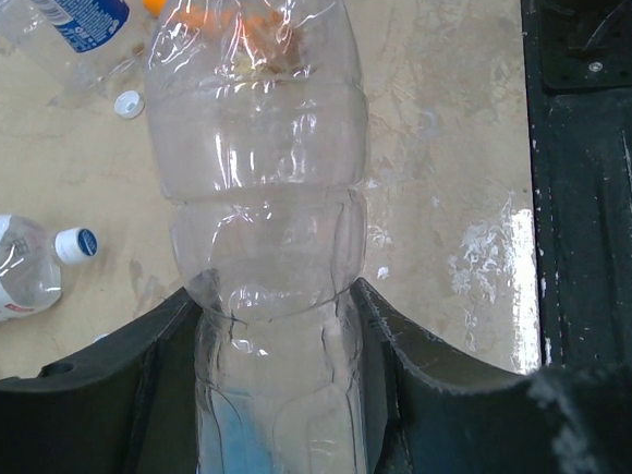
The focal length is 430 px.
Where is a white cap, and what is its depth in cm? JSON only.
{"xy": [75, 244], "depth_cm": 35.1}
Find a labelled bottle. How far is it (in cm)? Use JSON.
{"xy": [8, 260], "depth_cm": 34.4}
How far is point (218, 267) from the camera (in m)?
0.09
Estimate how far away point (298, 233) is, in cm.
8.9
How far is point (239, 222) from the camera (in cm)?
8.7
